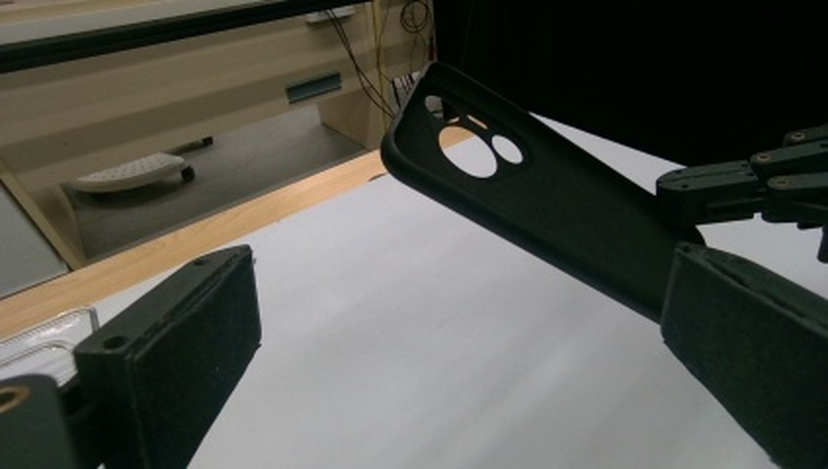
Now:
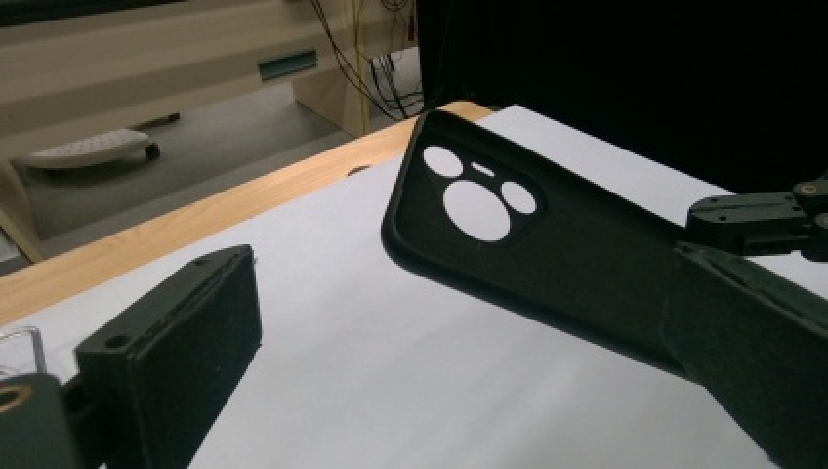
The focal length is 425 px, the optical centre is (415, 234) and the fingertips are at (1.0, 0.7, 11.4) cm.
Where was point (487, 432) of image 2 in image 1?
[490, 409]
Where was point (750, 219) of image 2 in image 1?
[709, 186]
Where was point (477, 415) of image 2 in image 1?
[481, 393]
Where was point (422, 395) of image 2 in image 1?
[431, 377]
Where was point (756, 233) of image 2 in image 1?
[716, 198]
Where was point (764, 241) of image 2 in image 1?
[723, 204]
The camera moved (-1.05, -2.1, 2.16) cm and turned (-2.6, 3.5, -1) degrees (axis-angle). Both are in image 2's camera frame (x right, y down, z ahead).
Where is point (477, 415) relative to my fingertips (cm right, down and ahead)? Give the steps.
In image 1: (481, 393)
Lens distortion: small
Corrected for the turn = (481, 393) rotated by (2.6, -3.5, 1) degrees = (451, 371)
Parallax in y = 371 - 415 = -44 px
Pixels from centre = 371 - 234 = 137 px
Depth = (focal length * move down - pixels from centre * move ahead) / parallax = (425 * (-2.1) - 137 * 2.16) / (-44) = (-892.5 - 295.92) / (-44) = -1188.42 / (-44) = 27.0 cm
Right of the camera = (x - centre x) * depth / focal length = (477 - 415) * 27.0 / 425 = 3.9 cm
Down from the camera = (y - centre y) * depth / focal length = (415 - 234) * 27.0 / 425 = 11.5 cm
Offset = (right, down, depth) - fingertips = (3.9, 11.5, 27.0) - (1.0, 0.7, 11.4) = (2.9, 10.8, 15.6) cm
Would closing now pinch that exact spot? no
